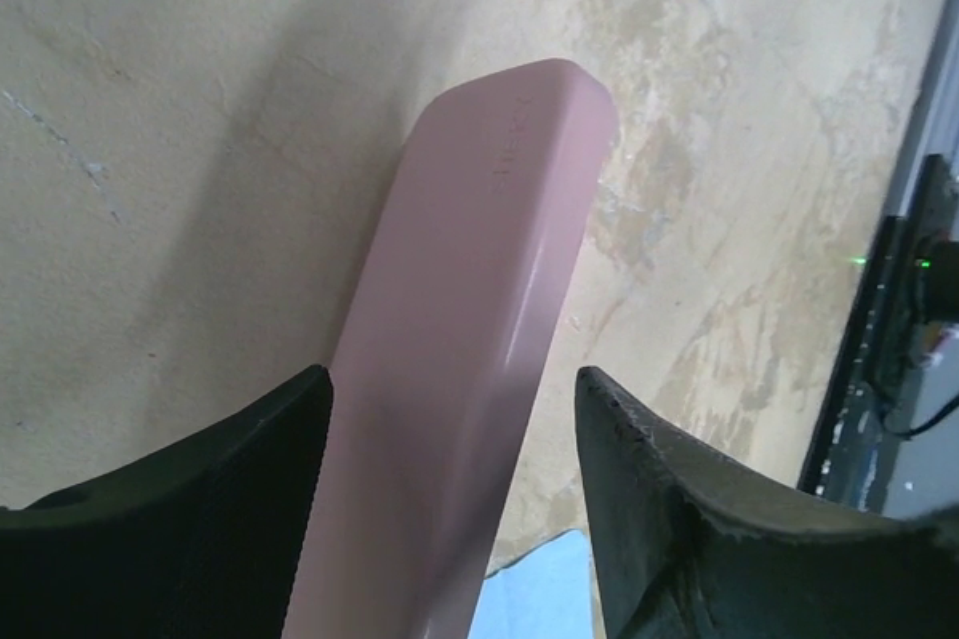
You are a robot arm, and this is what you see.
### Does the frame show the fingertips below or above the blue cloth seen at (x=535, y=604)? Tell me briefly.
The fingertips appear above the blue cloth seen at (x=535, y=604) in the frame.

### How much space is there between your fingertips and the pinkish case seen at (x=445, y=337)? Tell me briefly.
The pinkish case seen at (x=445, y=337) lies roughly 0.015 m from the fingertips.

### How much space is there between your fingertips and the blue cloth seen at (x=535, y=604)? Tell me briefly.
The blue cloth seen at (x=535, y=604) lies roughly 0.160 m from the fingertips.

